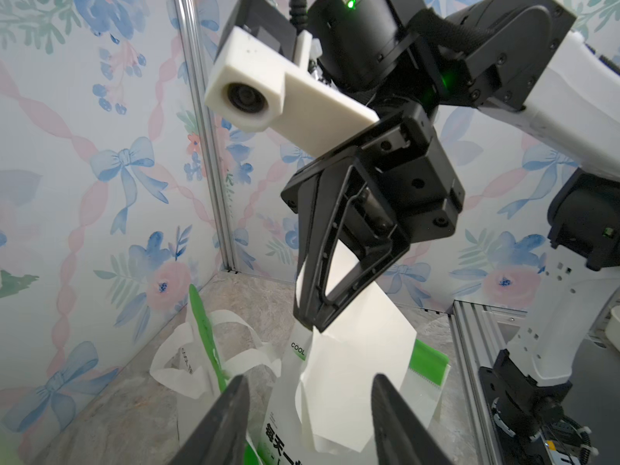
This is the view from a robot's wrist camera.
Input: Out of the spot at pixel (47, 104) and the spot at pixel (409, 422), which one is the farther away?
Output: the spot at pixel (47, 104)
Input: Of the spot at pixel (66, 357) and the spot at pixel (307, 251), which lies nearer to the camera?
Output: the spot at pixel (307, 251)
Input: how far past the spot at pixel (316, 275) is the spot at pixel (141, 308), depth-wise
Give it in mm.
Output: approx. 486 mm
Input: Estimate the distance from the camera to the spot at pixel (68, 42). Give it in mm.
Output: approx. 429 mm
